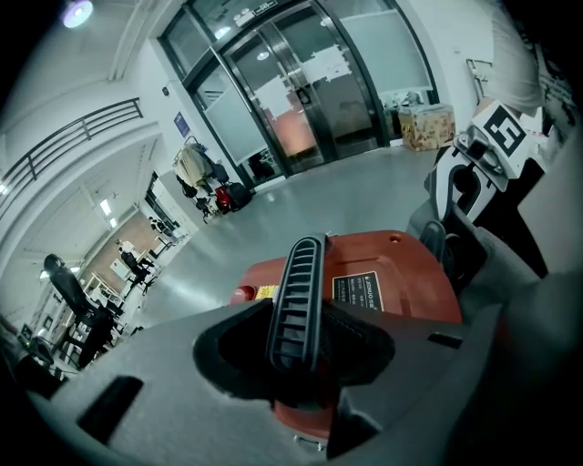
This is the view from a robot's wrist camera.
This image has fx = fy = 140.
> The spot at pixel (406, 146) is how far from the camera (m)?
1.37 meters
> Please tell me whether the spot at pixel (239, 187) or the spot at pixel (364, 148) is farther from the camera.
the spot at pixel (239, 187)
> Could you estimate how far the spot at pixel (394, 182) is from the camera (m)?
0.93 meters
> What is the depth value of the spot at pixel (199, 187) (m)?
2.29 meters
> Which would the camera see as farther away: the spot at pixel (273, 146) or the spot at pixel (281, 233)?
the spot at pixel (273, 146)
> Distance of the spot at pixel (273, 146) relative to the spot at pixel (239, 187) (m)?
0.94 meters
